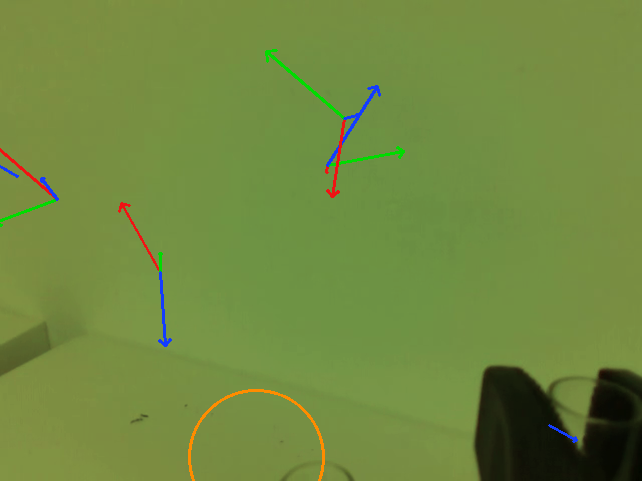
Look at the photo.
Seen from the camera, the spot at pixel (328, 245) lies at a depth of 42.3cm.
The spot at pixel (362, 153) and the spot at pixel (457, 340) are 13.9cm apart.
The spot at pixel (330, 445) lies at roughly 40.2cm from the camera.
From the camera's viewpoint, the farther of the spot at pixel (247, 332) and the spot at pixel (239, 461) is the spot at pixel (247, 332).
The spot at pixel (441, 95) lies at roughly 36.0cm from the camera.
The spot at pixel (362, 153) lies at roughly 38.8cm from the camera.
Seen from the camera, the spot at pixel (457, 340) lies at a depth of 40.4cm.
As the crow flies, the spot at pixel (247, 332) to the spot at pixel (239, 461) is 11.6cm.
